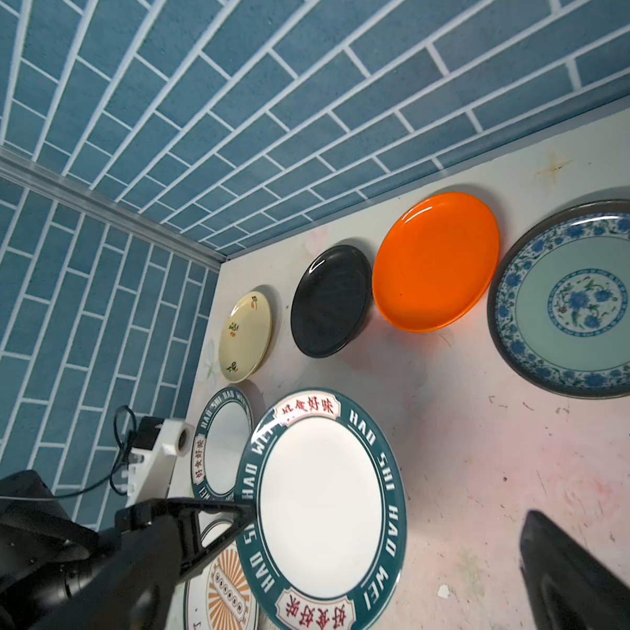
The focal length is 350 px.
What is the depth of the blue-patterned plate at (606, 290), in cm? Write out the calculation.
True size ≈ 14.9 cm
Opposite edges: (592, 203), (613, 396)
Apparent size = √((613 - 592)² + (396 - 203)²) = 194 px
Distance = focal length × true size / apparent size = 350 × 14.9 / 194 = 26.9 cm
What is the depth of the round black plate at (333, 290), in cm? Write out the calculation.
True size ≈ 15.0 cm
Opposite edges: (310, 356), (352, 246)
Apparent size = √((352 - 310)² + (356 - 246)²) = 118 px
Distance = focal length × true size / apparent size = 350 × 15.0 / 118 = 44.5 cm
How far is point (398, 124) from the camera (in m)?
0.40
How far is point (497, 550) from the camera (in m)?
0.29
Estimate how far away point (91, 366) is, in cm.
65.2
